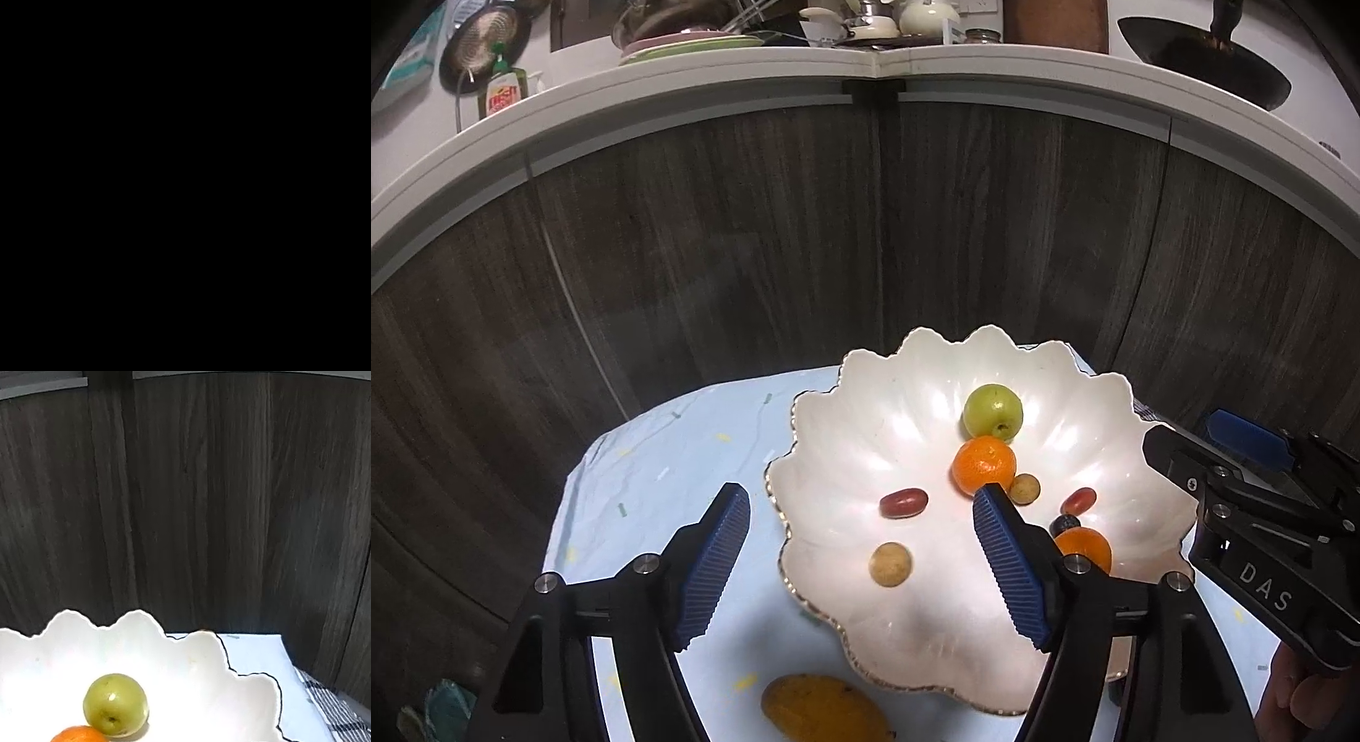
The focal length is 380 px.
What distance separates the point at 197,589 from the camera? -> 20.2 in
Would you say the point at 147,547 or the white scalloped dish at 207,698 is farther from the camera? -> the point at 147,547
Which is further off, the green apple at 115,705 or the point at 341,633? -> the point at 341,633
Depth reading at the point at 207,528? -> 18.2 in
